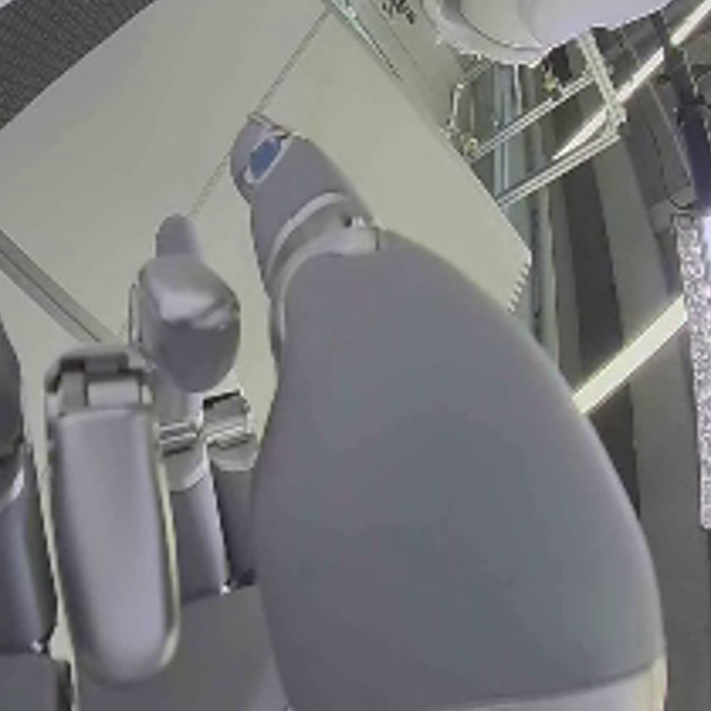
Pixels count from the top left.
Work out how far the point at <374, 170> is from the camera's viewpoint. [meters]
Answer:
around 1.388 m
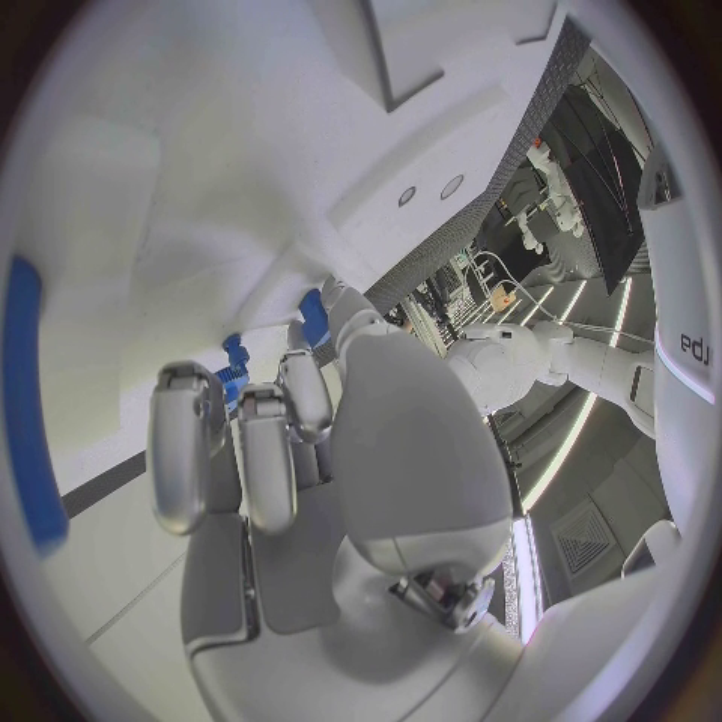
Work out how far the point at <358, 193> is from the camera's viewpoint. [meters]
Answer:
around 0.086 m
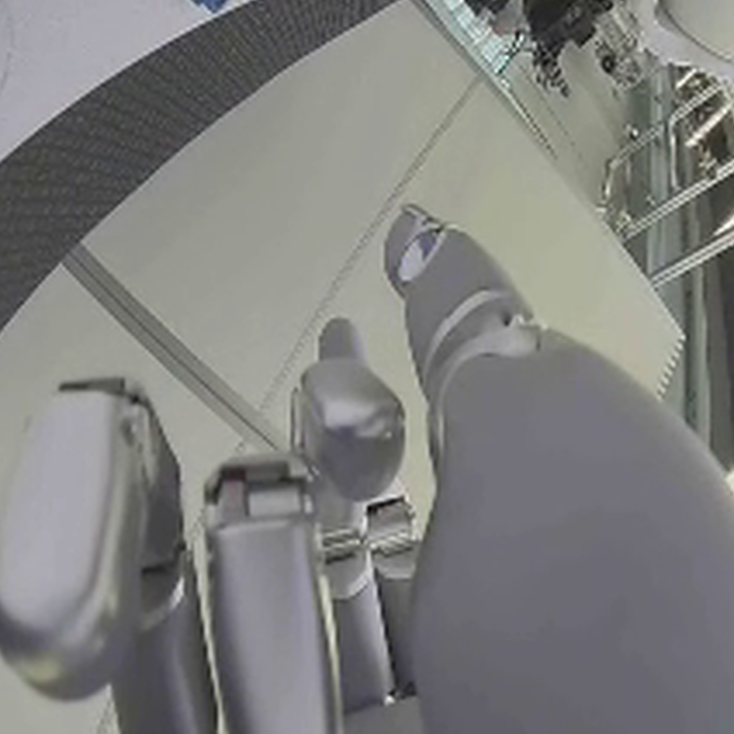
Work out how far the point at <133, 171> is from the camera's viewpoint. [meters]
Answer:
around 0.349 m
